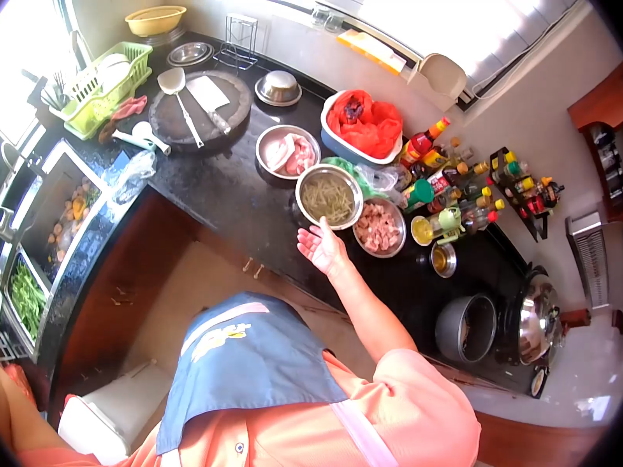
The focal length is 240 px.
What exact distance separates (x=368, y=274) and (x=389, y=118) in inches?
19.81

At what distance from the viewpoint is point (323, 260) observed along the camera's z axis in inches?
21.07

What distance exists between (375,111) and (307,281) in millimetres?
595

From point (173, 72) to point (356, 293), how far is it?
2.826 feet

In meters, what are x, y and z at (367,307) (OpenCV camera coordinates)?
(0.114, 0.148, 0.458)

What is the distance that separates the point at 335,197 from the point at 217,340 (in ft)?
1.637

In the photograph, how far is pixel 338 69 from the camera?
67.8cm

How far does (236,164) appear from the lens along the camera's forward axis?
0.667 metres

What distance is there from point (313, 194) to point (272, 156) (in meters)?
0.166

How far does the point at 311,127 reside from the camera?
853 mm

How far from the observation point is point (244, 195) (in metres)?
0.629

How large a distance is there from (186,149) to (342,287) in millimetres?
592

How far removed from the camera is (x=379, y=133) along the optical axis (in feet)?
2.194

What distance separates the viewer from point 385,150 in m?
0.677

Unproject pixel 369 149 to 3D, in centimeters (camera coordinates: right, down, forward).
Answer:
(17.3, -24.7, 66.1)

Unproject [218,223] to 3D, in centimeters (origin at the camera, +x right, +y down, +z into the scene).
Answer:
(-24.7, -2.6, 60.5)

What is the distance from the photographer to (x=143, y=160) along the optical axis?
21.95 inches

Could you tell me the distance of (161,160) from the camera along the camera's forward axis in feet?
1.966
